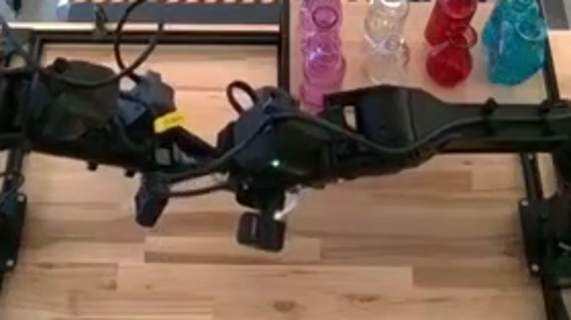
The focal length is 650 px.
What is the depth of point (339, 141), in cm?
59.3
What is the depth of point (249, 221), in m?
0.681
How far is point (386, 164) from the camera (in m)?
0.585
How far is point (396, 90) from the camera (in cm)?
59.2
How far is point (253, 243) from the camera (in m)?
0.678
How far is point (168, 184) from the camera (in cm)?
65.1
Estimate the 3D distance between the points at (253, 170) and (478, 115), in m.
0.223
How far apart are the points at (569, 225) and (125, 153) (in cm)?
61.1
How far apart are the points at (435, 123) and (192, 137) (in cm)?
27.8
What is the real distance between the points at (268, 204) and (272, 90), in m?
0.128
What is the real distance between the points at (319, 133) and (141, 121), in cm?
18.2
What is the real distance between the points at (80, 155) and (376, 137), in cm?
30.1
